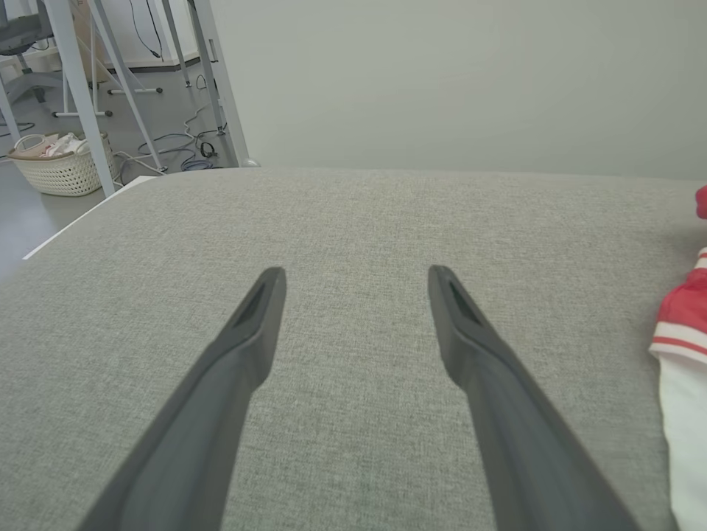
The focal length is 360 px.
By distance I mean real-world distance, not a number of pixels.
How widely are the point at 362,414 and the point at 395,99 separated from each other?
0.506m

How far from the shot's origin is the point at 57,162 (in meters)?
1.098

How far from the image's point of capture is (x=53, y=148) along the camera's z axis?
1116 millimetres

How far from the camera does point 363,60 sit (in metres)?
0.525

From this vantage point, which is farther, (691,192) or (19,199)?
(19,199)

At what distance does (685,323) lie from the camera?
0.563 feet

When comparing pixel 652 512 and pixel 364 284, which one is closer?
pixel 652 512

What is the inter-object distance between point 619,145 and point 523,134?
0.133m

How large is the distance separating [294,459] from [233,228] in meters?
0.198

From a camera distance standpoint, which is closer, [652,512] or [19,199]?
[652,512]

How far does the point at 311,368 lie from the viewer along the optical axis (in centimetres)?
19.1

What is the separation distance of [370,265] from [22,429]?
0.215 meters

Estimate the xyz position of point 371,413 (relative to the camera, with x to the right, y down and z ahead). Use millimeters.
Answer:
(8, 70, 171)

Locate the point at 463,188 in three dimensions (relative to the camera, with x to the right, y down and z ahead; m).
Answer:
(0.102, -0.072, 0.334)

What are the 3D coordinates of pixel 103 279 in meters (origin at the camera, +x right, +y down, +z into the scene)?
(-0.190, 0.010, 0.265)

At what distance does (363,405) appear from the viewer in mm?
174

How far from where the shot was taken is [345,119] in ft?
1.949

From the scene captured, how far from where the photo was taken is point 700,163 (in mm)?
497

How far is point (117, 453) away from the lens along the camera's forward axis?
0.166 m

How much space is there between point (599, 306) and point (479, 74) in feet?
1.361

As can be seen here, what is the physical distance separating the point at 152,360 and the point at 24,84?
2.895m

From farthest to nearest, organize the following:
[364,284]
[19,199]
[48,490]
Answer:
[19,199]
[364,284]
[48,490]

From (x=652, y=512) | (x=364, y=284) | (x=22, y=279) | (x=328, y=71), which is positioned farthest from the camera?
(x=328, y=71)
